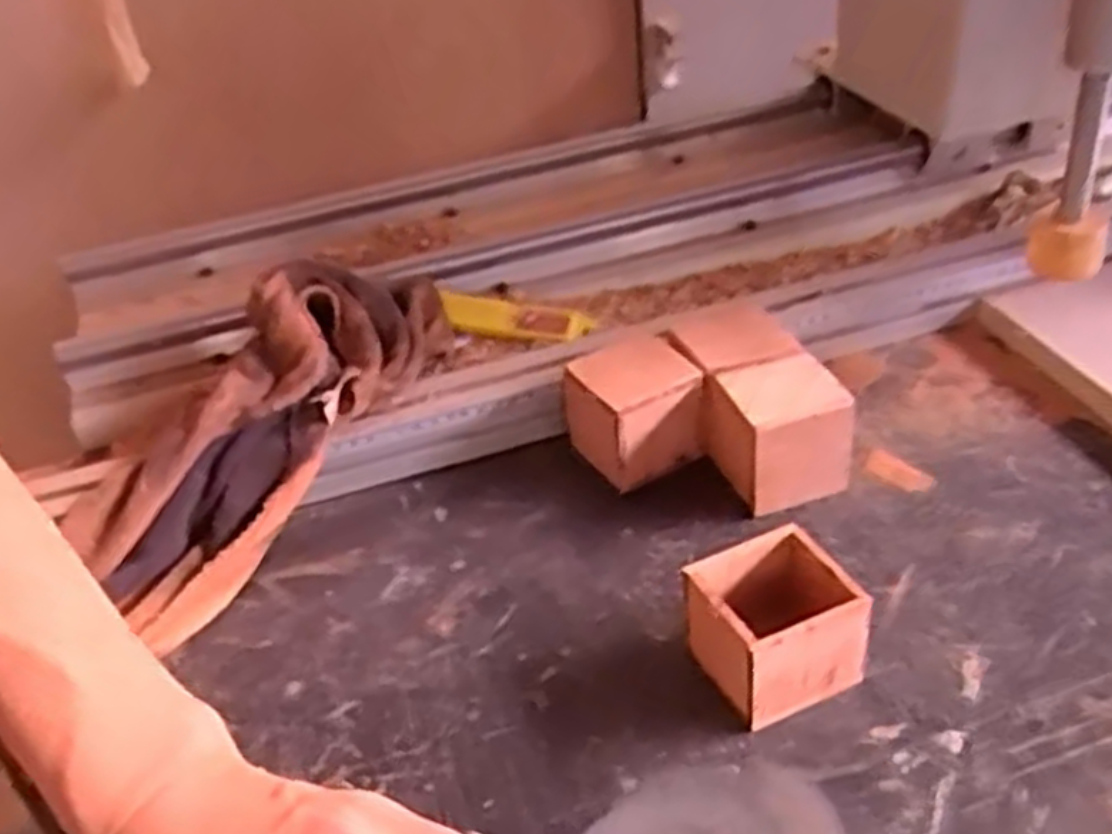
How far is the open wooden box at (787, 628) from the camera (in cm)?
49.0
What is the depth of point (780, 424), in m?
0.558
